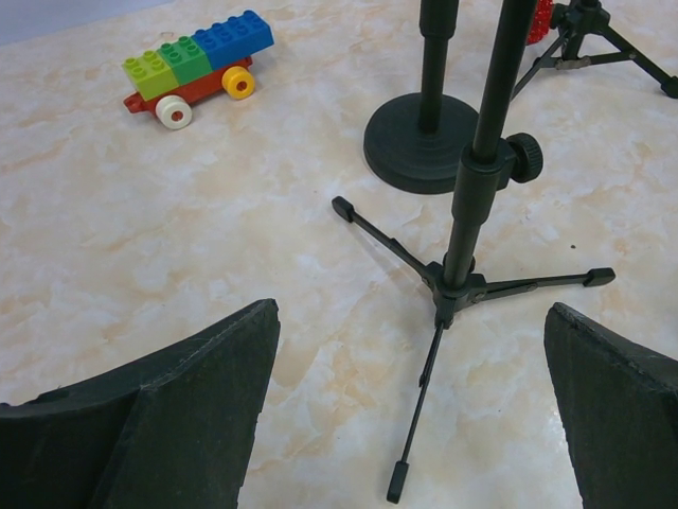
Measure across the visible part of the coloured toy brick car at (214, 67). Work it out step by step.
Real size ≈ 14.2 cm
Edge pixels: (126, 105), (272, 43)
Size in the image = √((272 − 126)² + (105 − 43)²) = 159 px
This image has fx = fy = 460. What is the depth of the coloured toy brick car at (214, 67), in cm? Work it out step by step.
Depth = focal length × real size / size in the image = 460 × 14.2 / 159 = 41.1 cm
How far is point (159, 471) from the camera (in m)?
0.08
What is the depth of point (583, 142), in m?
0.41
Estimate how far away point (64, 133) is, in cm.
40.8
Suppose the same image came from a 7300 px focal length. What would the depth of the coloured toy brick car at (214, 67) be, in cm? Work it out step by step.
Depth = focal length × real size / size in the image = 7300 × 14.2 / 159 = 651.9 cm
